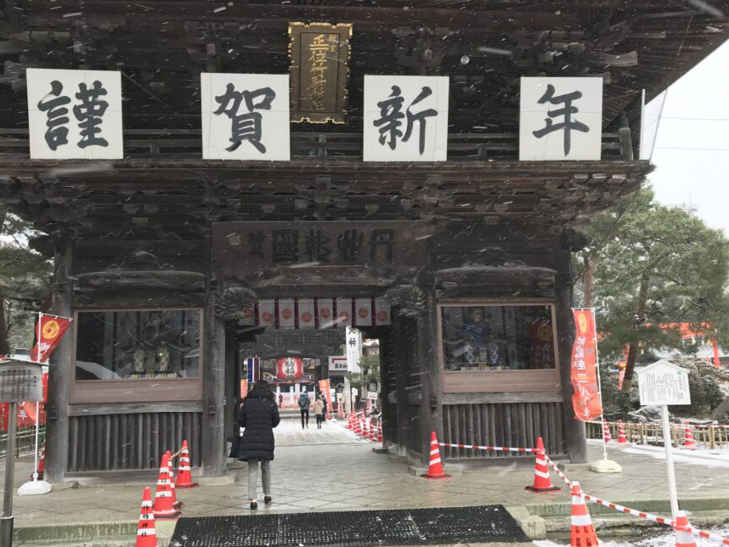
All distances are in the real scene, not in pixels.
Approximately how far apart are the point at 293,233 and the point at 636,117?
20.7 ft

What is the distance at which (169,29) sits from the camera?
8779 millimetres

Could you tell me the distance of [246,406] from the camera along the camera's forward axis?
820 centimetres

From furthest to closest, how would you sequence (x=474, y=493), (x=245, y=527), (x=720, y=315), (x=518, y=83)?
(x=720, y=315) > (x=518, y=83) > (x=474, y=493) > (x=245, y=527)

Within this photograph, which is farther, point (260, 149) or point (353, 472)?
point (353, 472)

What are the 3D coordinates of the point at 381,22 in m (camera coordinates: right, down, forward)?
(0.25, -3.85, 9.06)

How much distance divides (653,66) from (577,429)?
262 inches

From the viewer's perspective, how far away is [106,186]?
9.14 metres

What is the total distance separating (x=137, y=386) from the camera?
394 inches

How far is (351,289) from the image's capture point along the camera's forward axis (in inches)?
445

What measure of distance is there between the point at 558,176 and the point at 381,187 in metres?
2.86

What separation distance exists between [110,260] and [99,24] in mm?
3835

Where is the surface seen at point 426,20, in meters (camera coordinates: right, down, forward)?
(0.95, -3.90, 9.13)

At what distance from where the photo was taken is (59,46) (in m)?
8.85

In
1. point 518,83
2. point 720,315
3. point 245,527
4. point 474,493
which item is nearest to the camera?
point 245,527

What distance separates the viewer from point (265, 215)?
10.5m

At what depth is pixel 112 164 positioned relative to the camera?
8672 millimetres

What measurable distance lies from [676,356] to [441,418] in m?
20.7

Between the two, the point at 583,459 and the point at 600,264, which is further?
the point at 600,264

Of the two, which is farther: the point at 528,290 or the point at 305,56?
the point at 528,290

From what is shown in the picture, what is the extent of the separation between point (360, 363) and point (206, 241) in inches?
871

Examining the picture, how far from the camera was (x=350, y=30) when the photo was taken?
891 cm

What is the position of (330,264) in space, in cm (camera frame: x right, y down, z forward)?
(-60, -16, 1041)
